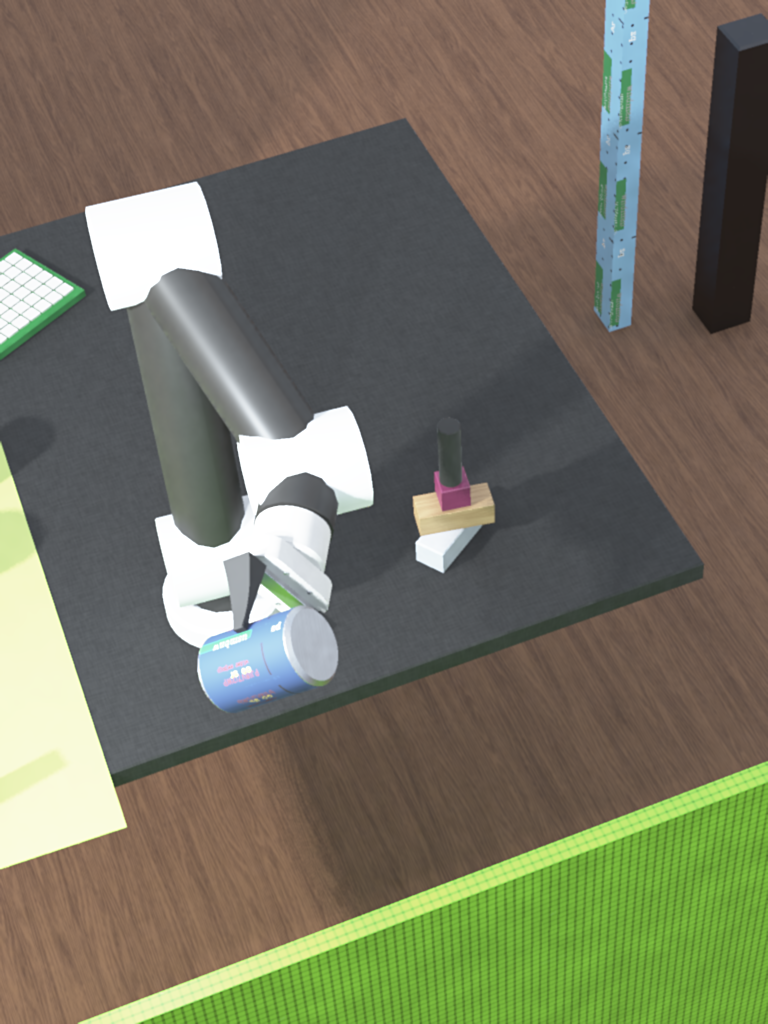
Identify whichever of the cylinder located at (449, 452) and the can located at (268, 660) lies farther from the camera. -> The cylinder
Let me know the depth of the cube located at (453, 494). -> 7.2 feet
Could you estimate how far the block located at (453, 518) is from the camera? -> 7.3 feet
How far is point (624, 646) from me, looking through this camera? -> 10.6 feet
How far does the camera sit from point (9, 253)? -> 8.5 feet
